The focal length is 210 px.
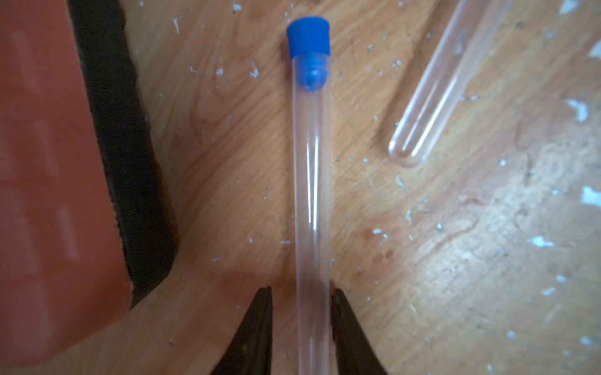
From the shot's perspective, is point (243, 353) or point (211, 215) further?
point (211, 215)

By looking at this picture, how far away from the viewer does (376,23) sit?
0.08m

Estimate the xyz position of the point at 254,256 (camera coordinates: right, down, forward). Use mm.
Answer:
(-25, 35, 104)

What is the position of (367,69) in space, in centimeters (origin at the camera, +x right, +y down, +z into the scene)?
(2.5, -4.2, 8.5)

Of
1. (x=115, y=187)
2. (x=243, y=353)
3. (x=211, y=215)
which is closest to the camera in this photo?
(x=243, y=353)

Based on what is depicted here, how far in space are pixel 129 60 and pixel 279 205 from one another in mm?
100

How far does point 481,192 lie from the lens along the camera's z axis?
8.0 centimetres

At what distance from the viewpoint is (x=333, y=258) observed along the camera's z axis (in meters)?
0.10

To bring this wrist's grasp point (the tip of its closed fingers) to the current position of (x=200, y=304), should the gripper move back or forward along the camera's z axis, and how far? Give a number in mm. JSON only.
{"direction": "forward", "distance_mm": 19}

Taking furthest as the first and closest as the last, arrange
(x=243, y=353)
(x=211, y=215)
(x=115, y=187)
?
(x=211, y=215) → (x=115, y=187) → (x=243, y=353)

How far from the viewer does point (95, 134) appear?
8.1cm

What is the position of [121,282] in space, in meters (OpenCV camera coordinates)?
(-0.070, 0.036, 0.080)

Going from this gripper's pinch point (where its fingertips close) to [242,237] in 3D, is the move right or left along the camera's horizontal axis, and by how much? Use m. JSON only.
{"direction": "left", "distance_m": 0.031}

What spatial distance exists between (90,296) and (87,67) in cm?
8.0

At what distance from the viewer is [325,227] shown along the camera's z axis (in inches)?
3.63

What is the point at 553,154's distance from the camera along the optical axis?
0.07 m

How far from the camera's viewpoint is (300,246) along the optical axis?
0.305 feet

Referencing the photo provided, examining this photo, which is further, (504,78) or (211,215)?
(211,215)

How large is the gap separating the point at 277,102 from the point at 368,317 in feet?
0.33

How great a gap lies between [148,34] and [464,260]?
6.85 inches

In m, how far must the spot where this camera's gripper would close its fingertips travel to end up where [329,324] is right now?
0.02

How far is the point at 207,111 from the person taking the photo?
102 millimetres

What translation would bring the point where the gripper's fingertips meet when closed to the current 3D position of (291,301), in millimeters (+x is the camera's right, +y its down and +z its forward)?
(-6, 4, 7)

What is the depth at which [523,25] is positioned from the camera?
0.237 feet

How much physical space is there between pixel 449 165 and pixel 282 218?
72 millimetres

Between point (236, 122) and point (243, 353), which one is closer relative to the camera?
point (243, 353)

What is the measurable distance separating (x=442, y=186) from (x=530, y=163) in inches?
1.14
